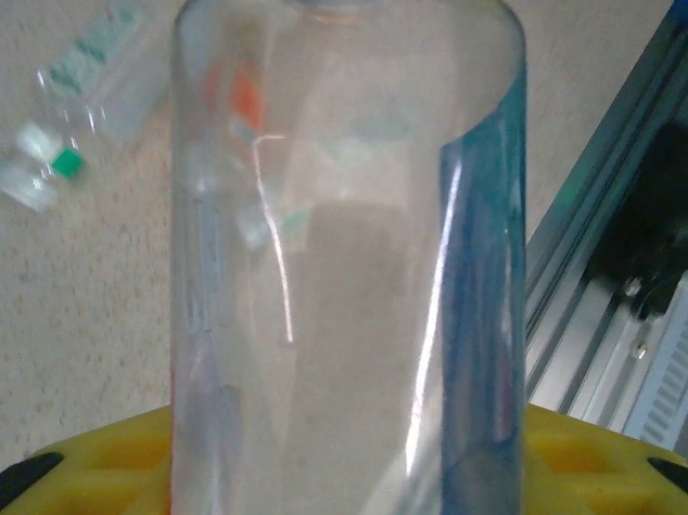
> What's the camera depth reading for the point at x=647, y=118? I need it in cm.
42.8 centimetres
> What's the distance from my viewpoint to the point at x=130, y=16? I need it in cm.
28.8 centimetres
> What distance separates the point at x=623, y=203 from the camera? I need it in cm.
38.6 centimetres
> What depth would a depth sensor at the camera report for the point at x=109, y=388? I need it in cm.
27.6 centimetres
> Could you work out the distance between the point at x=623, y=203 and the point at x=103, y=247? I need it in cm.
44.2 centimetres
